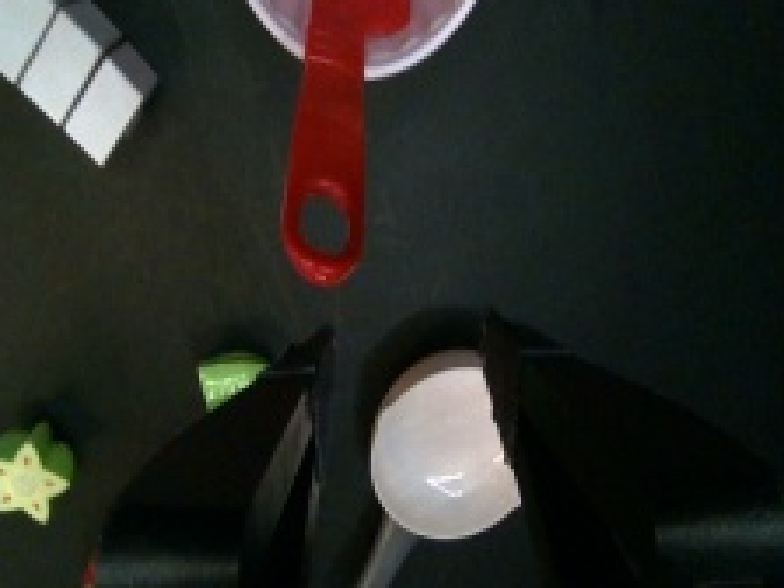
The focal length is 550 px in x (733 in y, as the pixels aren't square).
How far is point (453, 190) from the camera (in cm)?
37.5
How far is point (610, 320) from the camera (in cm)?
41.6
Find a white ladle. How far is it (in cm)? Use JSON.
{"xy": [442, 439], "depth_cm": 42.3}
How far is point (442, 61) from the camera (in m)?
0.350
